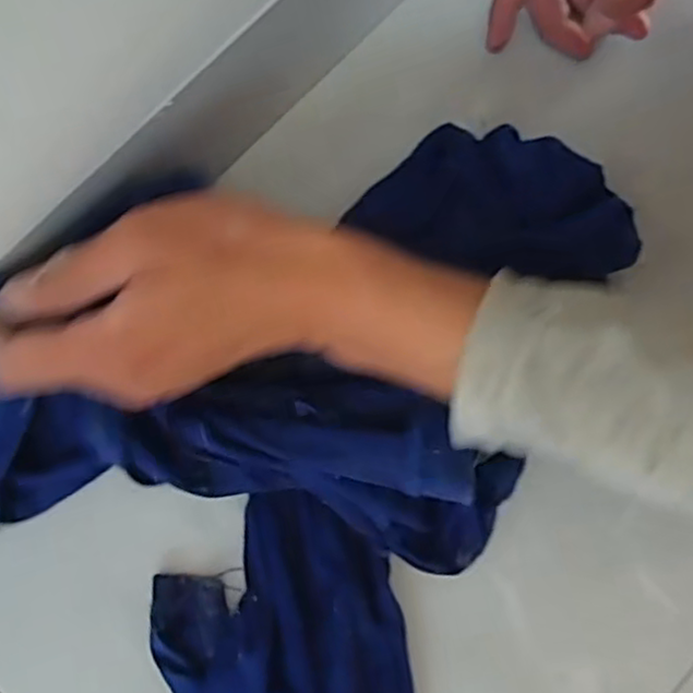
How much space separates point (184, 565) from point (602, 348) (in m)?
0.218

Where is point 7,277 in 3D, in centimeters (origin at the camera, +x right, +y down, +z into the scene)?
(-13.2, -2.7, 28.1)

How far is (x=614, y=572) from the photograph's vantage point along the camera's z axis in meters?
0.373

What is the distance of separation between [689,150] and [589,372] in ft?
0.739

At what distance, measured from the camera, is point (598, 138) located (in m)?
0.421

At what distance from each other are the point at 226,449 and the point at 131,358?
78 millimetres

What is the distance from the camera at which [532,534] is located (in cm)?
37.6

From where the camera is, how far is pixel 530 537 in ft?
1.235

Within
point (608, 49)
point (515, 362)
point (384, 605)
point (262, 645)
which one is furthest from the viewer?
point (608, 49)

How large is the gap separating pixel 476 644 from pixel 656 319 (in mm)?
188

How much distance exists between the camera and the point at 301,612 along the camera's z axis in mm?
325

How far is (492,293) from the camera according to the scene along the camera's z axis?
26.9 cm

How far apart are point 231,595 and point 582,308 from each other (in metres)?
0.208

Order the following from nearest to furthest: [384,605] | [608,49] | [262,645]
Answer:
[262,645], [384,605], [608,49]

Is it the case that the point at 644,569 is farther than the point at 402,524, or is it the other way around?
the point at 644,569

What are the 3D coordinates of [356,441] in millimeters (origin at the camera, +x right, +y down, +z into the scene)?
(4, 41, 326)

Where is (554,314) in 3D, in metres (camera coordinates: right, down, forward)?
(0.071, -0.011, 0.263)

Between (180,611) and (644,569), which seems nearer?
(180,611)

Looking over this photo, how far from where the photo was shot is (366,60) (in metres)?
0.418

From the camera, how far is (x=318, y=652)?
1.056 feet

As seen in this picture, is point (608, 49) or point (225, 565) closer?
point (225, 565)

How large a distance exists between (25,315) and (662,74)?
1.177 ft

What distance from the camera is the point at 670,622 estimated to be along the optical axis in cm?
37.0
